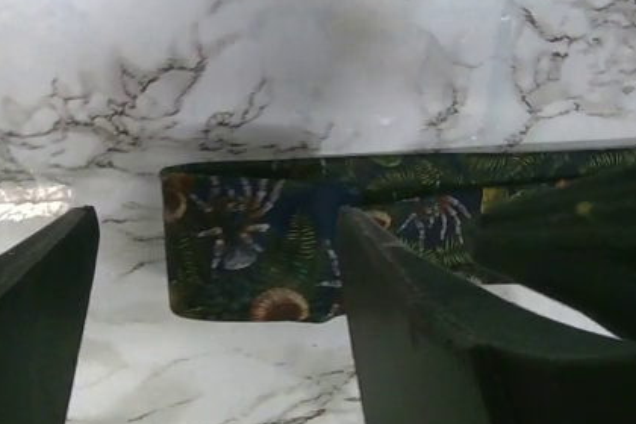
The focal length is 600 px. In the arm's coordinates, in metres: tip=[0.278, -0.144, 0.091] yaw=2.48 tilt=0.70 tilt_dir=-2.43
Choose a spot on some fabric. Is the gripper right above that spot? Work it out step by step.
Fabric: at (250, 224)
Where the gripper would land: (195, 177)
Gap right in the picture ≈ 0.017 m
Gap up in the picture ≈ -0.013 m
Picture right, in the arm's axes = (cos(yaw), sin(yaw)) = (cos(2.48), sin(2.48)) = (-0.789, 0.614)
Picture up, in the arm's axes = (-sin(yaw), cos(yaw)) = (-0.614, -0.789)
Move = gap right × picture right + gap up × picture up = 0.017 × (-0.789, 0.614) + (-0.013) × (-0.614, -0.789) = (-0.005, 0.021) m
Goal = tip + move = (0.278, -0.144) + (-0.005, 0.021) = (0.273, -0.123) m
Length of the move = √((-0.005)² + 0.021²) = 0.022 m
Lined up (within 0.02 m)? 0.022 ≥ 0.02, so no
